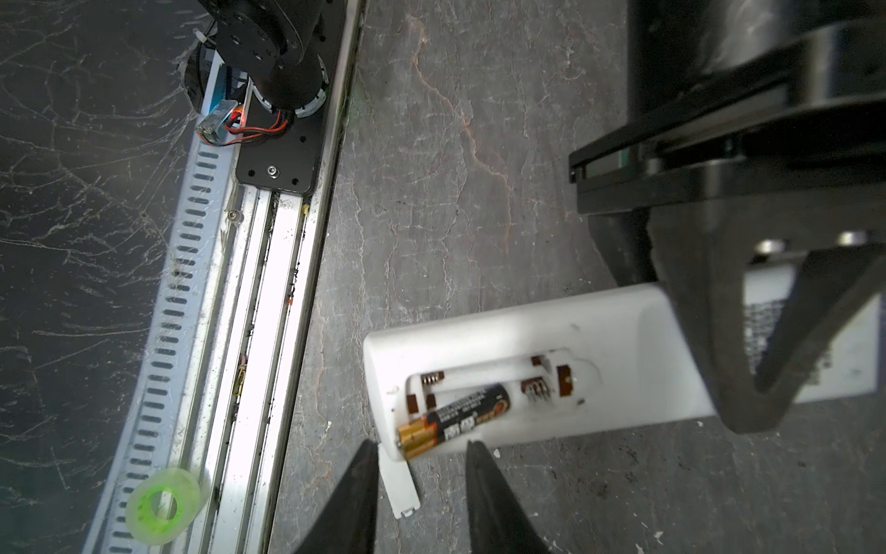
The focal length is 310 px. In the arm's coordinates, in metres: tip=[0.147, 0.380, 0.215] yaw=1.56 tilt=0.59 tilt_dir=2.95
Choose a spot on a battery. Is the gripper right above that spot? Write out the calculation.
Battery: pixel (481, 406)
Where the gripper would land: (416, 439)
Gap right in the picture ≈ 0.024 m
Gap up in the picture ≈ 0.009 m
Picture right, in the arm's axes = (cos(yaw), sin(yaw)) = (cos(1.56), sin(1.56)) = (0.011, 1.000)
Picture up, in the arm's axes = (-sin(yaw), cos(yaw)) = (-1.000, 0.011)
Move = gap right × picture right + gap up × picture up = 0.024 × (0.011, 1.000) + 0.009 × (-1.000, 0.011) = (-0.009, 0.024) m
Target = tip + move = (0.147, 0.380) + (-0.009, 0.024) = (0.138, 0.404) m
Distance to move = √((-0.009)² + 0.024²) = 0.026 m
Lined up (within 0.02 m)? 0.026 ≥ 0.02, so no
